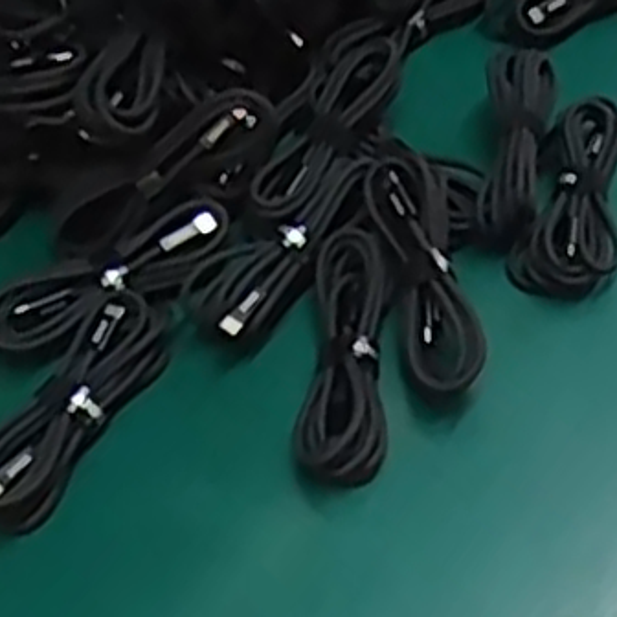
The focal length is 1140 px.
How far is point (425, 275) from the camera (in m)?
0.469
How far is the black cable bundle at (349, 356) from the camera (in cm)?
46.8
